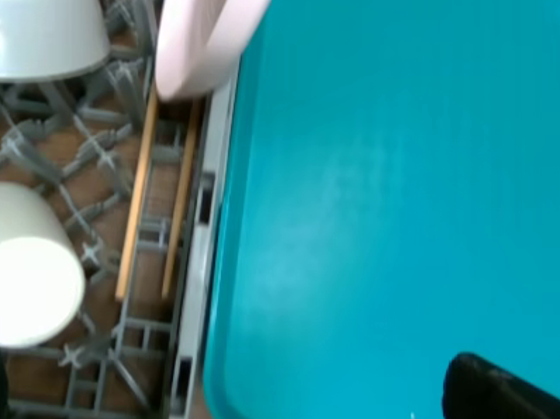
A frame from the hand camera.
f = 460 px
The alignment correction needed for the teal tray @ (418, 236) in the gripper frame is 5.7 inches right and 3.9 inches down.
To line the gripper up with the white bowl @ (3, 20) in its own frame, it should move 4.5 inches left and 2.2 inches up.
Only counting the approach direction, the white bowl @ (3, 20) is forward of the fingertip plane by 7.1 inches.
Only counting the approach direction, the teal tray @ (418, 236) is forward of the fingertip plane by 9.2 inches.
